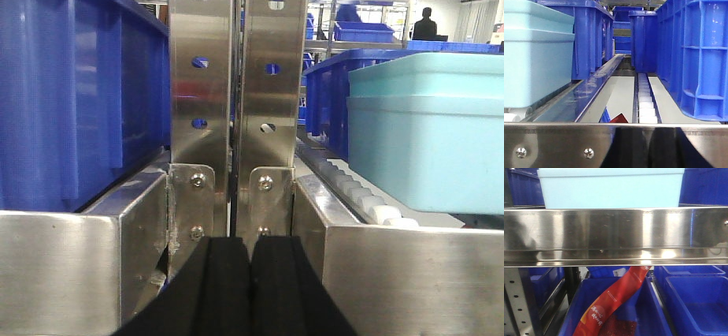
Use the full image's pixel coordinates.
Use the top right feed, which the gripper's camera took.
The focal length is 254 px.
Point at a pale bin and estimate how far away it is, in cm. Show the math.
Location: (523, 53)
Edge pixels: (528, 1), (528, 106)
Size in pixels = 106 - 1 = 105 px
Physical size ≈ 12.3 cm
Depth = focal length × physical size / size in pixels = 254 × 12.3 / 105 = 29.8 cm
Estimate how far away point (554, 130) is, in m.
0.226
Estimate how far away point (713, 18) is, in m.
0.275
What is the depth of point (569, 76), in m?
0.504
